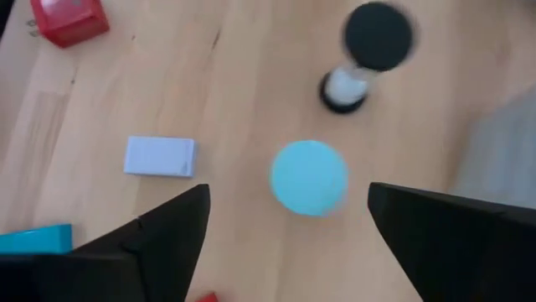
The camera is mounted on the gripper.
The left/right gap between the gripper fingers and the white block at x=161, y=156 measures 106 mm left.
Measured from the fingertips in the gripper frame, the red block at x=71, y=20 lies 201 mm left, 82 mm up and 195 mm forward.
Looking down the gripper's axis, the fingertips are behind the white block at x=161, y=156 by 133 mm.
